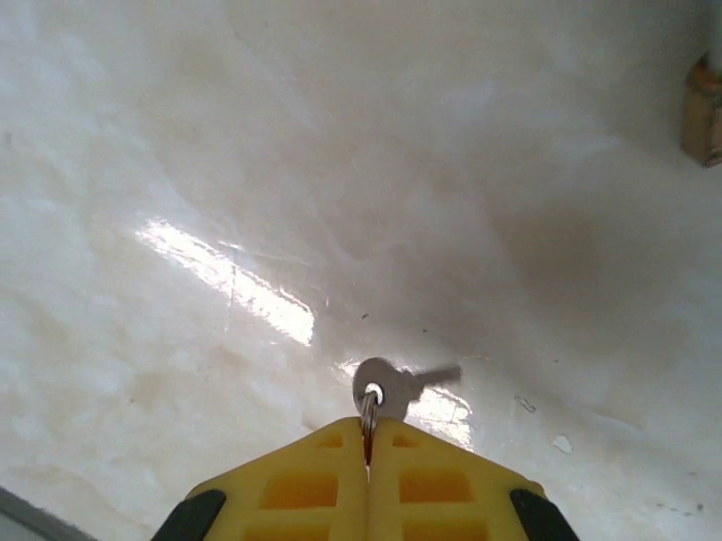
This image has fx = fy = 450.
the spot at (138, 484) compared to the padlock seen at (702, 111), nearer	the padlock seen at (702, 111)
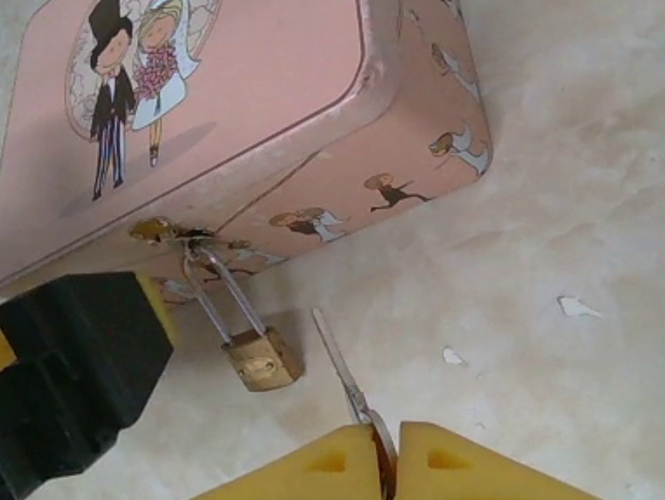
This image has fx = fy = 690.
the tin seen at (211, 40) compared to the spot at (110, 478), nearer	the tin seen at (211, 40)
